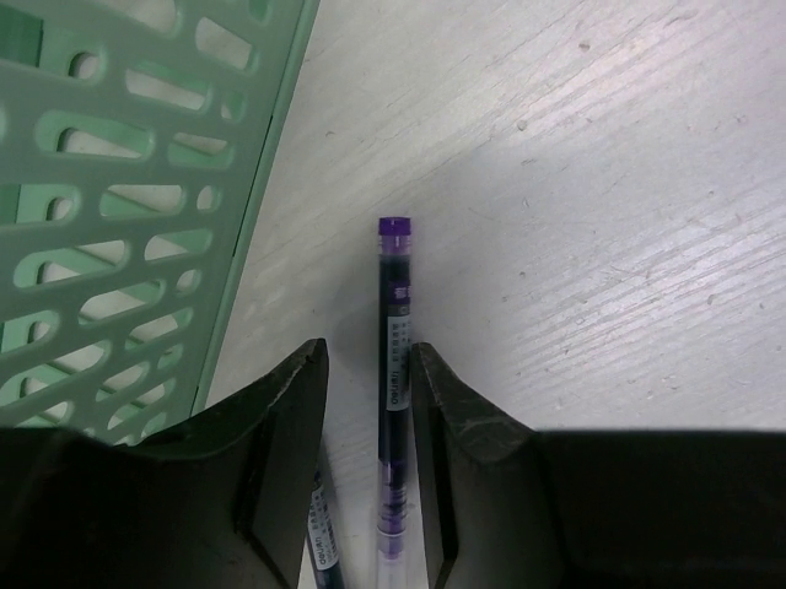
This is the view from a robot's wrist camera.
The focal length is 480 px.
Input: How far is the purple pen at (393, 319) from where the picture was taken?
a) 143 millimeters
b) 670 millimeters
c) 309 millimeters
d) 66 millimeters
Output: a) 143 millimeters
Input: Work out how far left or right the purple pen at (393, 319) is from the claw. Measure in mm.
Output: Right: 8 millimeters.
